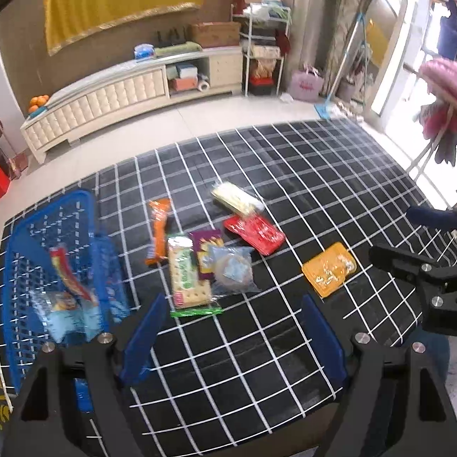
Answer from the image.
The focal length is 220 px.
Once the image is turned upside down by a half-turn rotation, is the red pouch on the left or right of the orange-yellow pack at <329, 269>?
Right

Seen from the camera, in which direction would pushing the orange bar sideways never bring it nearer to the orange-yellow pack at <329, 269>: left or right?
Left

If the red pouch and the orange bar traded places, would the red pouch then be on the right or left of the orange bar in the photo?
Left

